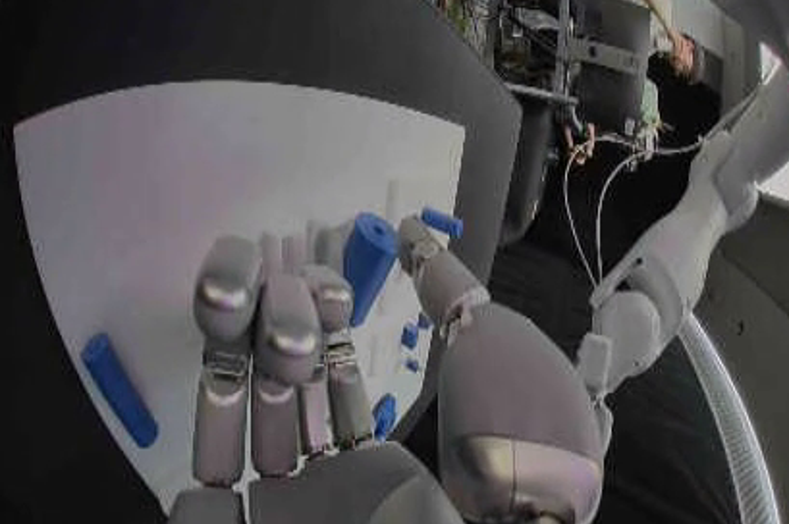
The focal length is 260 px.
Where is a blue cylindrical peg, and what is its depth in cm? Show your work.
Pixel: (369, 264)
Opposite edges: (343, 263), (385, 277)
Apparent span = √((385 - 343)² + (277 - 263)²) = 44 px
Actual span ≈ 2.9 cm
Depth = focal length · actual span / apparent span = 260 · 2.9 / 44 = 17.1 cm
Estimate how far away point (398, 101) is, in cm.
19.1
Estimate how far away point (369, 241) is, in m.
0.157
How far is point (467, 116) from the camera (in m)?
0.296
